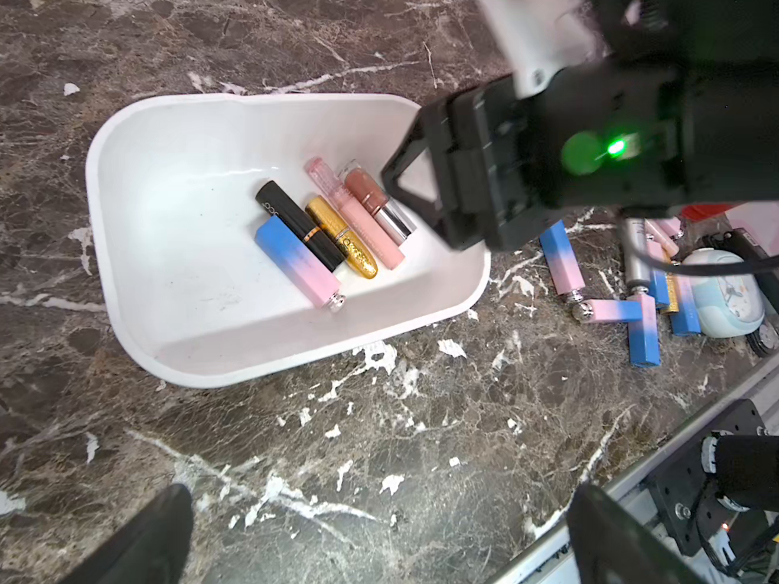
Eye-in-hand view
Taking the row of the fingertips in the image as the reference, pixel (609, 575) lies below it.
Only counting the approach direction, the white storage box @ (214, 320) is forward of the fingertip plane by 0.17 m.
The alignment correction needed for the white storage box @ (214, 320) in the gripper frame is 0.11 m left and 0.06 m down.
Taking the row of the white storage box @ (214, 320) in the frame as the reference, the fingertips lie below it.
